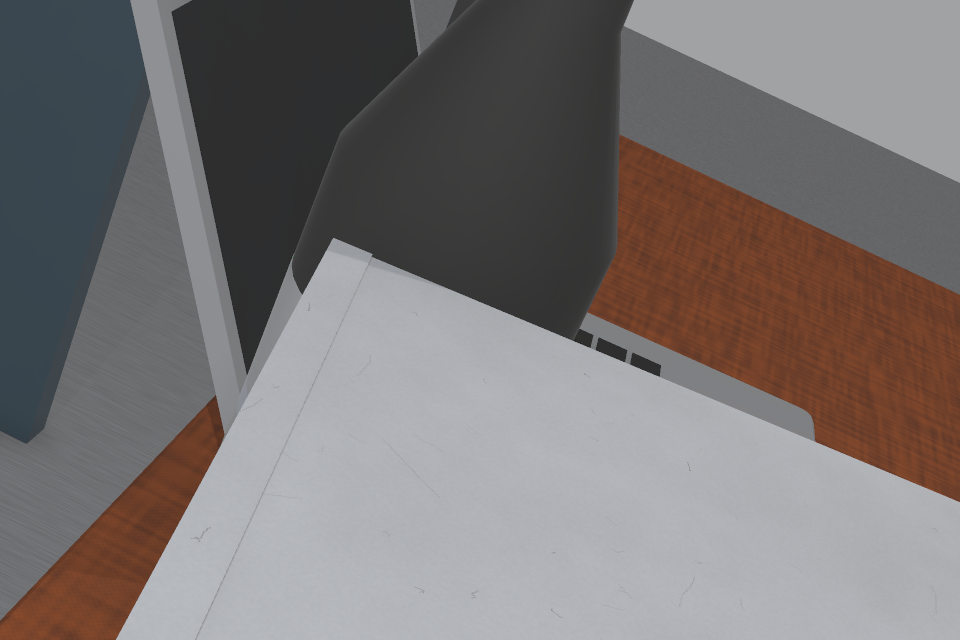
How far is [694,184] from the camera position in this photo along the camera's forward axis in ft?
3.62

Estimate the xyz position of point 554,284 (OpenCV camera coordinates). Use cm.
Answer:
(1.8, -0.8, 35.7)

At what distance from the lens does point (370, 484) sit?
0.860 ft

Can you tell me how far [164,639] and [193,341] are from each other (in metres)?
1.92

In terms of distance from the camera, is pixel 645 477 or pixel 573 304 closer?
pixel 645 477

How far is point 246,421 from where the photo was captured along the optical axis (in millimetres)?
263

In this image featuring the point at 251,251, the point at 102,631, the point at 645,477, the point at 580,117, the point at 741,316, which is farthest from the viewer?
the point at 741,316

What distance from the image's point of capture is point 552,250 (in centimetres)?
35.2

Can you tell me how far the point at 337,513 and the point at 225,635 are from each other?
0.04 m

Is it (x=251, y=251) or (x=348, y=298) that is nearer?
(x=348, y=298)

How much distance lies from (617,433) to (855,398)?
1.913 feet

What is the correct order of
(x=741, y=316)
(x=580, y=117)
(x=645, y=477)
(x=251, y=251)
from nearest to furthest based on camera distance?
(x=645, y=477) → (x=580, y=117) → (x=251, y=251) → (x=741, y=316)

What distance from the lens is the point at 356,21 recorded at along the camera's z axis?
2.093 feet

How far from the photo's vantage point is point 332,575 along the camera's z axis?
0.24m

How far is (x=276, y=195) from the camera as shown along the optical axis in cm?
52.3

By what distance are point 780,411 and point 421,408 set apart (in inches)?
20.29

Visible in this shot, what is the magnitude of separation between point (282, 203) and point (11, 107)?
1.16 m

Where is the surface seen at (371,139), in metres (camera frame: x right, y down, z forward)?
(-0.026, -0.043, 0.358)

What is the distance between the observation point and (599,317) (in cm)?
82.3

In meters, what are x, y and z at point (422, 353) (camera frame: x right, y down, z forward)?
(-0.012, 0.007, 0.312)

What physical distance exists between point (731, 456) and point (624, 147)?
80.5cm

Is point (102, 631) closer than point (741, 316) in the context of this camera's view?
Yes

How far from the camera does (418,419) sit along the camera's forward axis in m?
0.29
